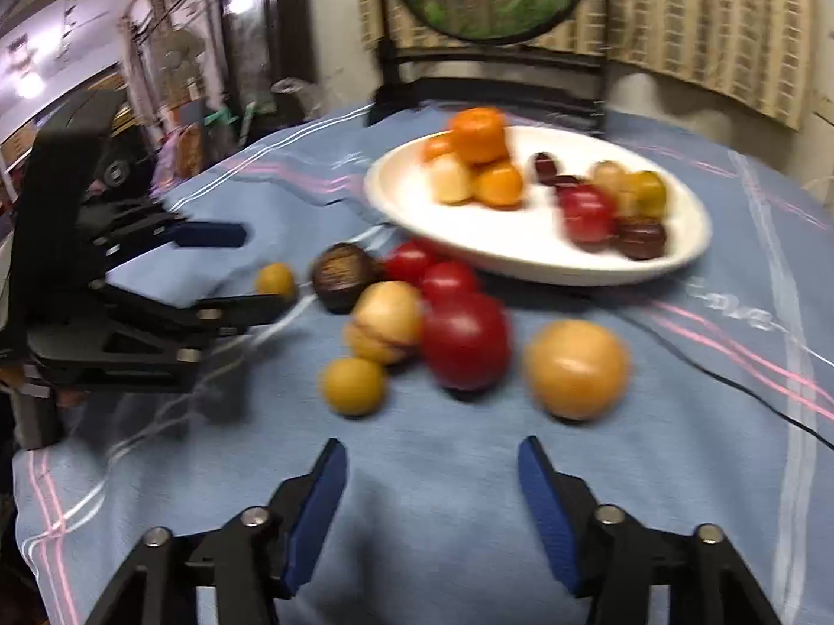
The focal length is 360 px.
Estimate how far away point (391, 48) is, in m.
0.432
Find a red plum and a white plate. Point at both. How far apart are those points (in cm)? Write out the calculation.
Red plum: pixel (466, 340), depth ≈ 14.2 cm
White plate: pixel (682, 250), depth ≈ 17.8 cm
Difference across the image ≈ 15.0 cm
Depth difference = 17.8 - 14.2 = 3.6 cm
Distance = √(difference across the image² + depth difference²) = √(15.0² + 3.6²) = 15.4 cm
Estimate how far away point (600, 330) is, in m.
0.143
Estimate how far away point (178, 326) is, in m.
0.126
